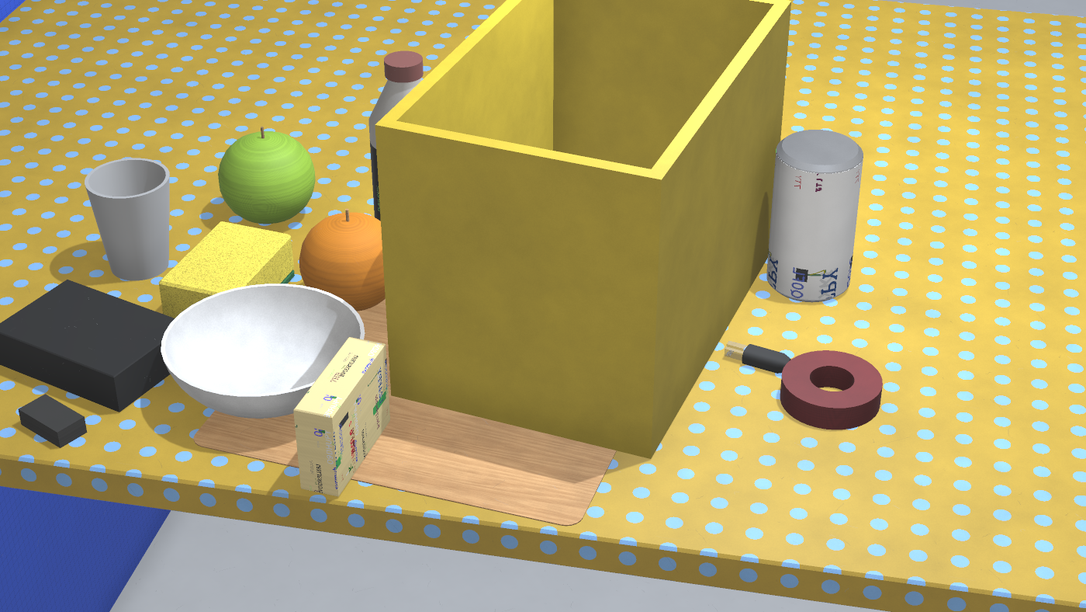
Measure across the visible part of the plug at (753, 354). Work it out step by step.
True size ≈ 4.8 cm
Endpoints: (725, 347), (785, 364)
Size in pixels = √((785 − 725)² + (364 − 347)²) = 62 px
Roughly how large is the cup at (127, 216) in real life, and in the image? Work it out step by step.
True size ≈ 9.7 cm
Endpoints: (127, 158), (127, 279)
Size in pixels = 279 − 158 = 121 px
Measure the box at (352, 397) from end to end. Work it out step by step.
True size ≈ 10.7 cm
Endpoints: (300, 476), (386, 349)
Size in pixels = √((386 − 300)² + (476 − 349)²) = 153 px
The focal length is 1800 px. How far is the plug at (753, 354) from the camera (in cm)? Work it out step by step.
Distance from the camera = focal length × true size / size in pixels = 1800 × 4.8 / 62 = 139.4 cm
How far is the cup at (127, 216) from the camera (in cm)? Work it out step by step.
Distance from the camera = focal length × true size / size in pixels = 1800 × 9.7 / 121 = 144.3 cm
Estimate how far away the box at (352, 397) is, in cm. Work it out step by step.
Distance from the camera = focal length × true size / size in pixels = 1800 × 10.7 / 153 = 125.9 cm
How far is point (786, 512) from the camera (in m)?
1.197
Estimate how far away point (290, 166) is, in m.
1.478
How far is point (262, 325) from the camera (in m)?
1.353
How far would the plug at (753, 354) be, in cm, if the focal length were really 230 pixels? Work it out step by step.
Distance from the camera = focal length × true size / size in pixels = 230 × 4.8 / 62 = 17.8 cm
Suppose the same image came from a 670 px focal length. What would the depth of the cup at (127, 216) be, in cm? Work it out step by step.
Distance from the camera = focal length × true size / size in pixels = 670 × 9.7 / 121 = 53.7 cm
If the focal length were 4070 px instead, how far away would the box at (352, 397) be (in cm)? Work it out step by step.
Distance from the camera = focal length × true size / size in pixels = 4070 × 10.7 / 153 = 284.6 cm
